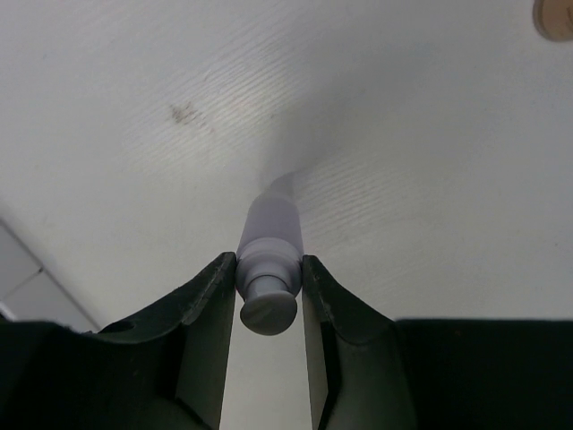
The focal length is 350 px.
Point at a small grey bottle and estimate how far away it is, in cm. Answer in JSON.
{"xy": [269, 252], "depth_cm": 13.0}
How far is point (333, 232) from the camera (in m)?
0.240
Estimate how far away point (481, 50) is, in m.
0.191
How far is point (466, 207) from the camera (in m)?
0.227
